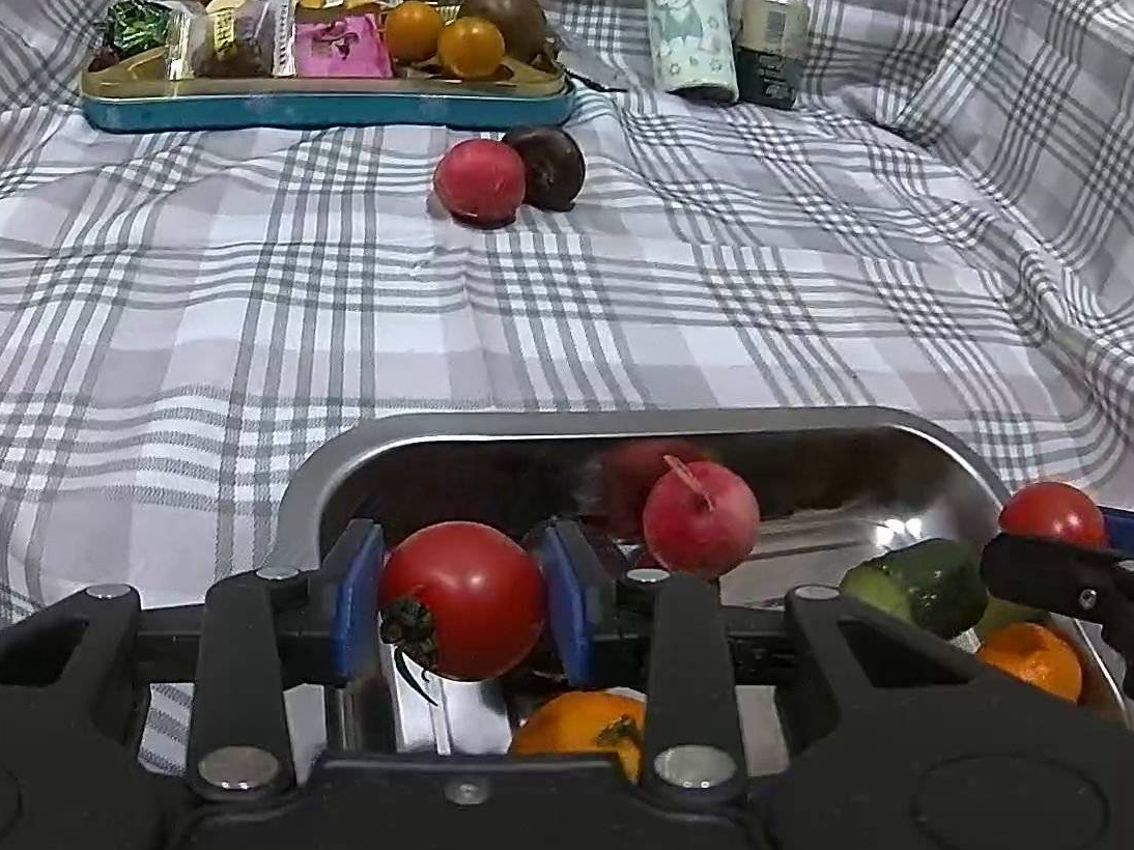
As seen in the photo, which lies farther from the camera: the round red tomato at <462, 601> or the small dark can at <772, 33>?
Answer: The farther one is the small dark can.
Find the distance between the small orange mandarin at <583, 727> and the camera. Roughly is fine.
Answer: The depth is 158 mm.
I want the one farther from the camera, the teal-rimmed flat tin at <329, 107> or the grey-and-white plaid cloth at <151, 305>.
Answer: Looks like the teal-rimmed flat tin.
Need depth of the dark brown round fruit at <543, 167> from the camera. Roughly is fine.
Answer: It's roughly 361 mm from the lens.
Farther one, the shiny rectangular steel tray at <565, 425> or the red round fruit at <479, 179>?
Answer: The red round fruit is further.
